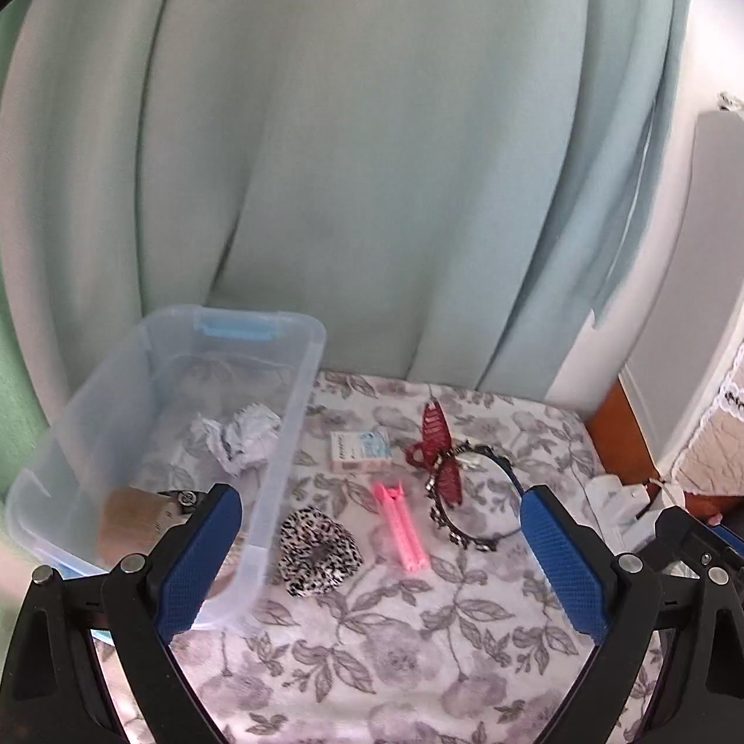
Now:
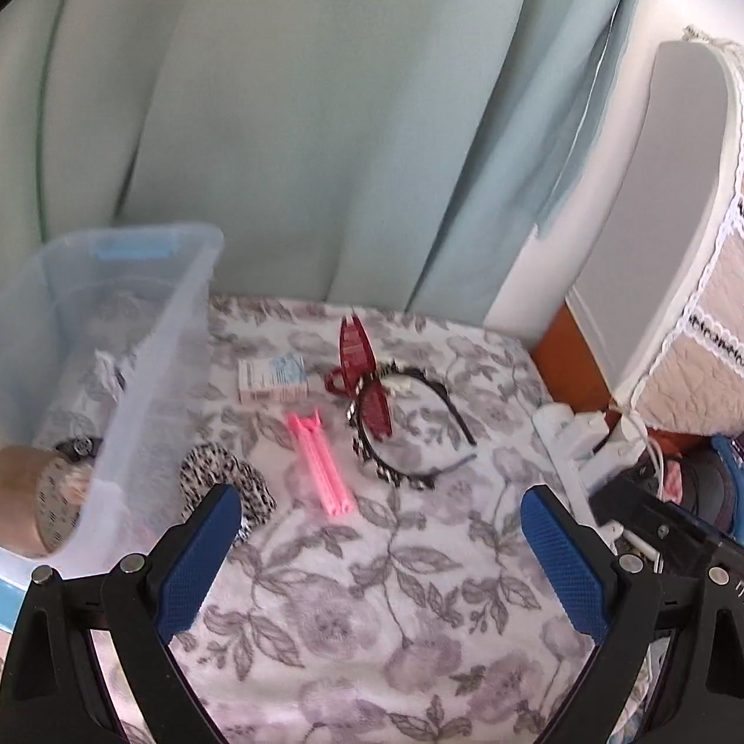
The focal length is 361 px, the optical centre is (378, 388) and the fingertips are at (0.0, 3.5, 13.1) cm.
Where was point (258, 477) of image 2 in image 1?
[349, 536]
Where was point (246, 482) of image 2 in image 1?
[339, 541]
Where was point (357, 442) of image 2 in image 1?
[434, 510]
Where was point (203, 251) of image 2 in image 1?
[310, 344]
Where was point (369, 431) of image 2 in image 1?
[444, 500]
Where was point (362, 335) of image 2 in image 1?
[441, 419]
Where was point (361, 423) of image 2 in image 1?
[437, 493]
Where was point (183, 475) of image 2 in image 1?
[283, 532]
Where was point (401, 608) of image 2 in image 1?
[460, 649]
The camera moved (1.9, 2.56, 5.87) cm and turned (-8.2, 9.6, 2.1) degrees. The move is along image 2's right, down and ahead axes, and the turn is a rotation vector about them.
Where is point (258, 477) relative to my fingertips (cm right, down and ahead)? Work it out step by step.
In image 1: (349, 536)
Lens distortion: too large to triangulate
Depth by eye ≈ 28.7 cm
Right of the camera ≈ -10.1 cm
Down from the camera ≈ 7.5 cm
Offset = (right, down, depth) − fingertips = (-10.1, 7.5, 28.7) − (0.0, 3.5, 13.1) = (-10.1, 4.0, 15.6) cm
Is that point where the fingertips would close? no
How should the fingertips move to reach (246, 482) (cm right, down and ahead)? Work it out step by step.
In image 1: (339, 541)
Lens distortion: too large to triangulate
Depth by eye ≈ 27.1 cm
Right of the camera ≈ -10.7 cm
Down from the camera ≈ 7.7 cm
Offset = (right, down, depth) − fingertips = (-10.7, 7.7, 27.1) − (0.0, 3.5, 13.1) = (-10.7, 4.2, 14.0) cm
Is that point where the fingertips would close? no
